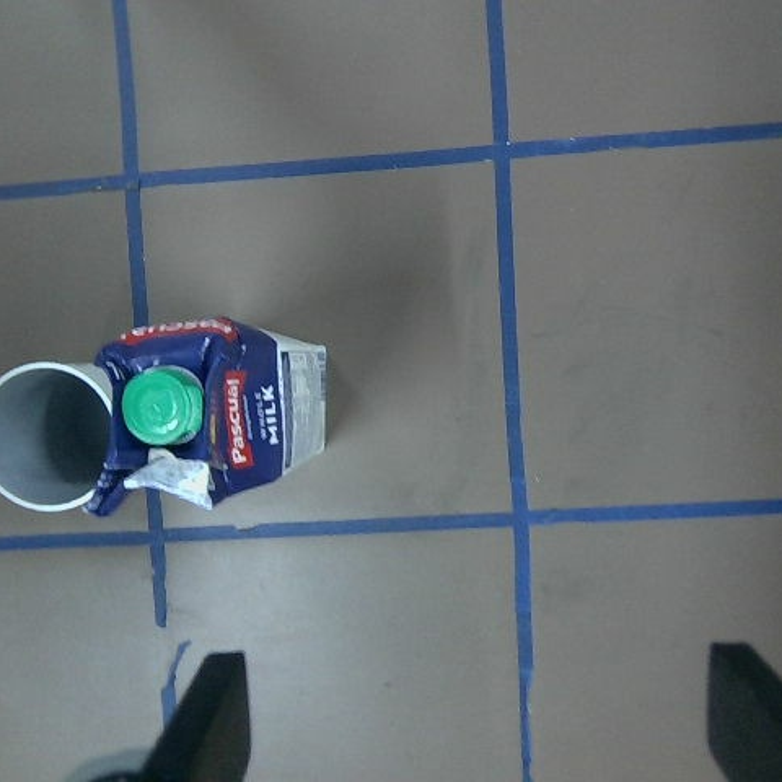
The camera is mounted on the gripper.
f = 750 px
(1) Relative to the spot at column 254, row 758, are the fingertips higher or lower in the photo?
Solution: The fingertips are higher in the photo.
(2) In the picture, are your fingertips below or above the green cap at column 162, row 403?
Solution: The fingertips appear below the green cap at column 162, row 403 in the picture.
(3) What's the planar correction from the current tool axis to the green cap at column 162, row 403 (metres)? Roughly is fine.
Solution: Move the gripper 0.12m left and 0.04m up.
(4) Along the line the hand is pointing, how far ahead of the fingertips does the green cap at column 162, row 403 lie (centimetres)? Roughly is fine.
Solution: 15cm.
